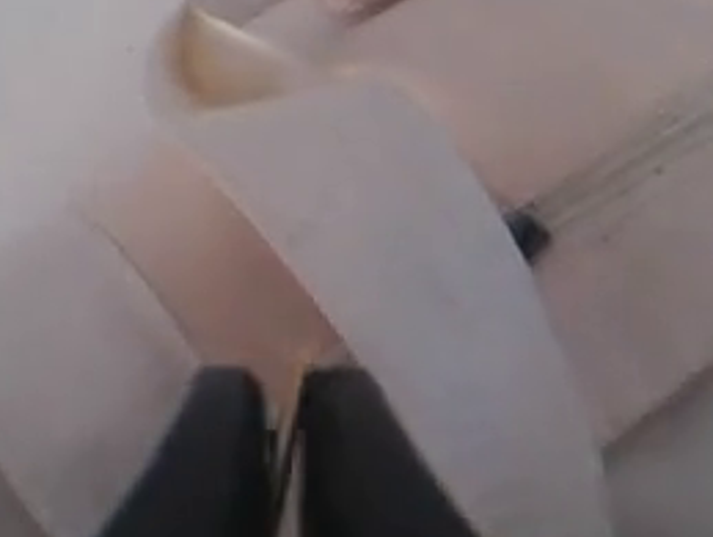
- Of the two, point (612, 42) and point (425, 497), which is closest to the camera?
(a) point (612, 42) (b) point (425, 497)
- b
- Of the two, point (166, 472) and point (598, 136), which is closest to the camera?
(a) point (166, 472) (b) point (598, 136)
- a
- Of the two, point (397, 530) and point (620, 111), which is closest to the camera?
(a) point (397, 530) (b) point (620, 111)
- a
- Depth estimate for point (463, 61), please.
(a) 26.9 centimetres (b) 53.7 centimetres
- a
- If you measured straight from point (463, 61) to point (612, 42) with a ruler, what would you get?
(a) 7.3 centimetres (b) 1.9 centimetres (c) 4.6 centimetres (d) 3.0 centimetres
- d
